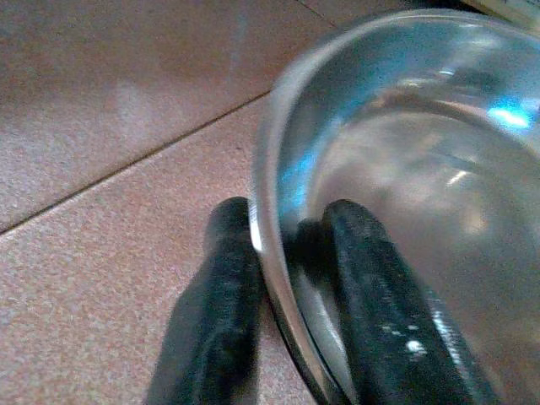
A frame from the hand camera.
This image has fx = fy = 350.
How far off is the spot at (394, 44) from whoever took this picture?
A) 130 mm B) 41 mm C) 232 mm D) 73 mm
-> A)
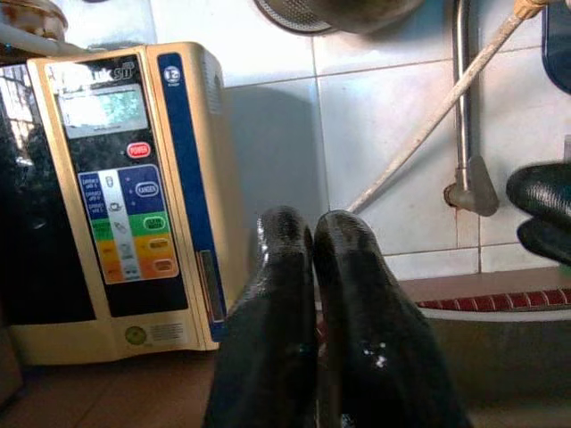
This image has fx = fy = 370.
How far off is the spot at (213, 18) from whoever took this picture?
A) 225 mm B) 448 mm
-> B)
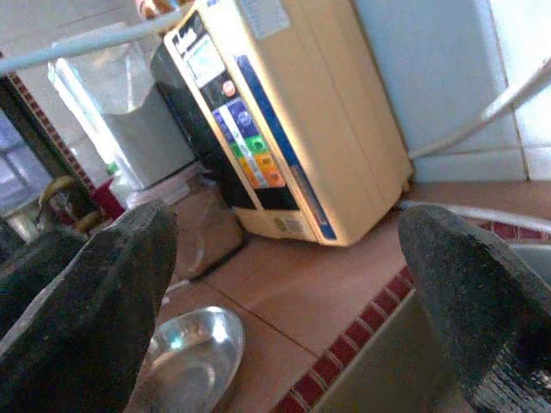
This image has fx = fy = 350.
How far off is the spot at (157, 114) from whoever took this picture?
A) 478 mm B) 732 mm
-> A)
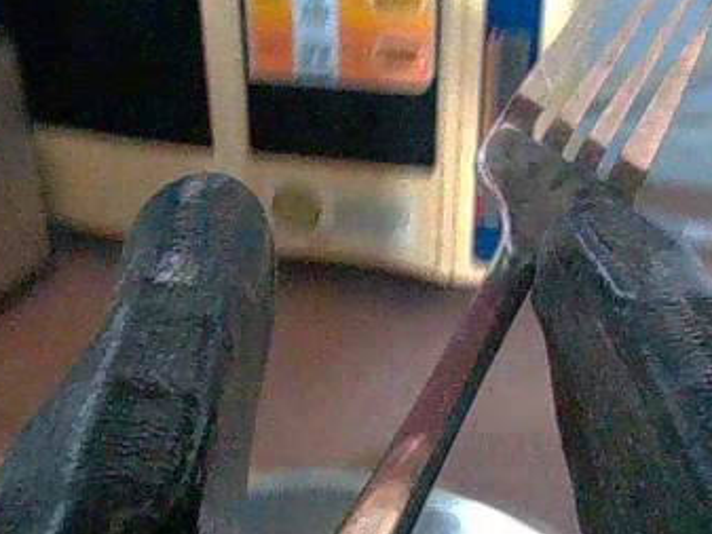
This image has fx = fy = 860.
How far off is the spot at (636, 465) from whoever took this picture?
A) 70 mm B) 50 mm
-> A)
